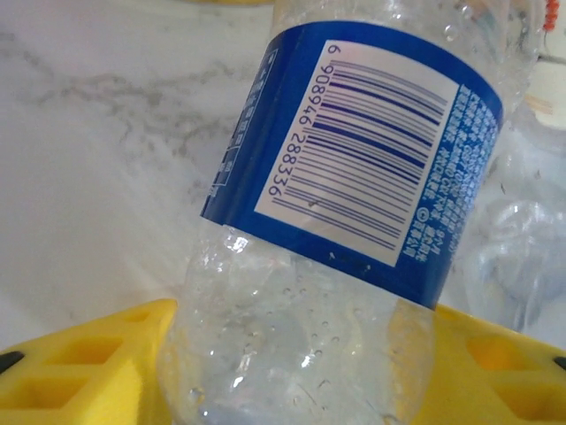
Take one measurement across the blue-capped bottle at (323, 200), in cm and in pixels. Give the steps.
True size ≈ 5.0 cm
Edge pixels: (220, 166), (457, 245)
Size in pixels = √((457 − 220)² + (245 − 166)²) = 250 px
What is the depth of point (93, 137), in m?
0.097
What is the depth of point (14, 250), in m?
0.090
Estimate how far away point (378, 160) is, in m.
0.060
